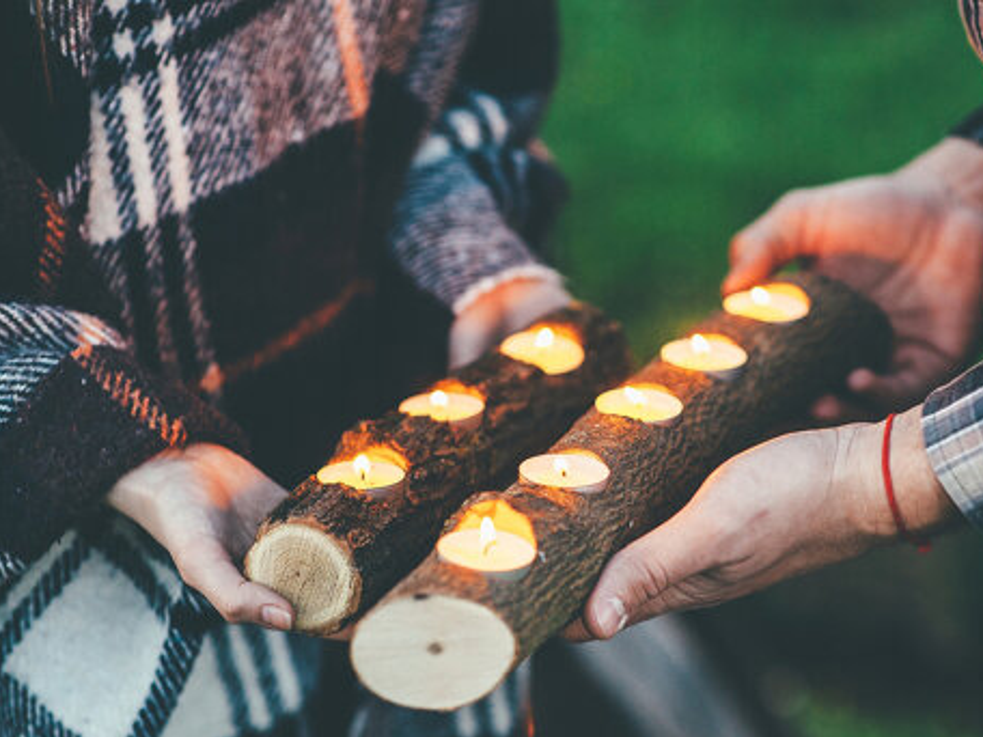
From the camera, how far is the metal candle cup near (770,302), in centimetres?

80.7

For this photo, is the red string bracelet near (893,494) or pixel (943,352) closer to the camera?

red string bracelet near (893,494)

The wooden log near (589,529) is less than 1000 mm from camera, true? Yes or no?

yes

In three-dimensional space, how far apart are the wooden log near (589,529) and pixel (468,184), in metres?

0.277

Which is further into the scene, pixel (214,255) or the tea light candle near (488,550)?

pixel (214,255)

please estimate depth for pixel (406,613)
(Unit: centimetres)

56.9

